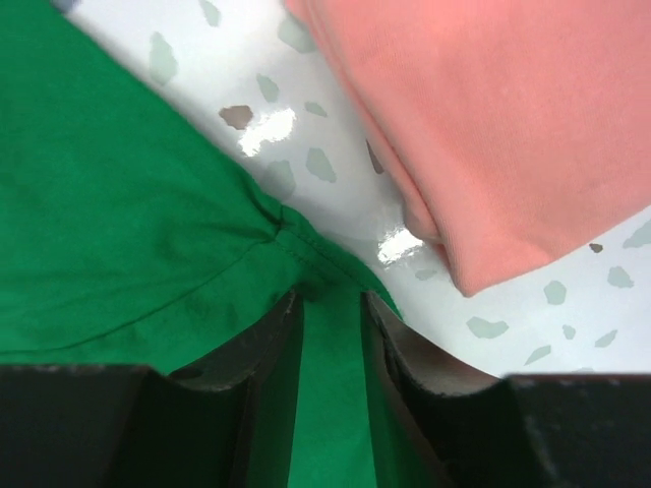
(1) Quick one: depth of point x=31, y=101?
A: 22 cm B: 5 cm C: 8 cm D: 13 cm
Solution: D
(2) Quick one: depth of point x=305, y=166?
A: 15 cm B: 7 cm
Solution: A
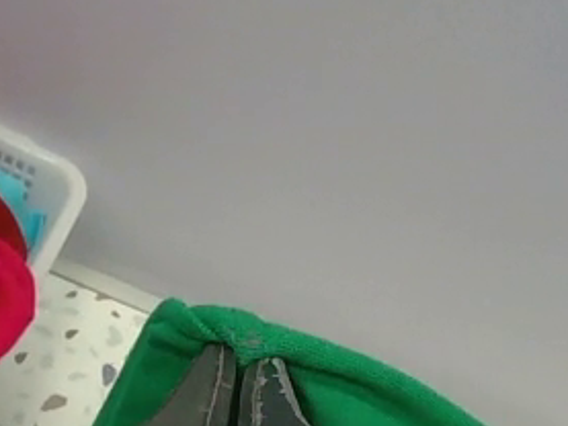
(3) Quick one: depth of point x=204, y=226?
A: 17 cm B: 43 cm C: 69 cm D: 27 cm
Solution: C
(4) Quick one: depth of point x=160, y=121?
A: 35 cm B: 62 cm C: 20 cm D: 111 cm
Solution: B
